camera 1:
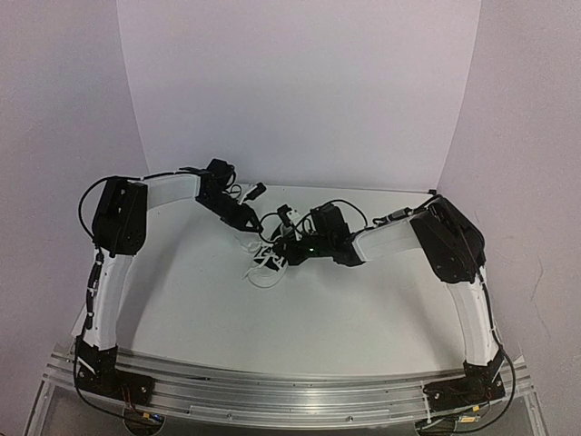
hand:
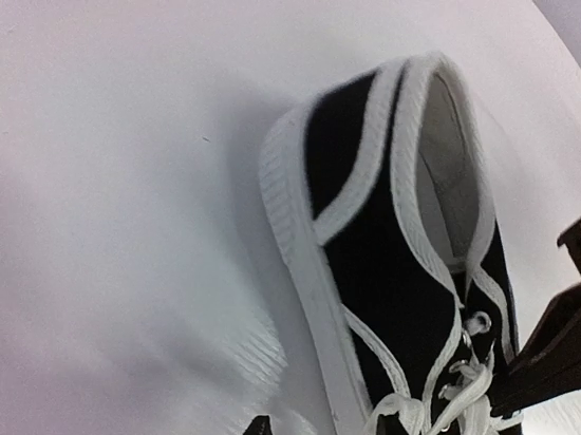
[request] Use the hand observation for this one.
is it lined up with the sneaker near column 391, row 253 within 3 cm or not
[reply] no
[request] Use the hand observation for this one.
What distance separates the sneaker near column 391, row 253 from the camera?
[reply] ~11.6 cm
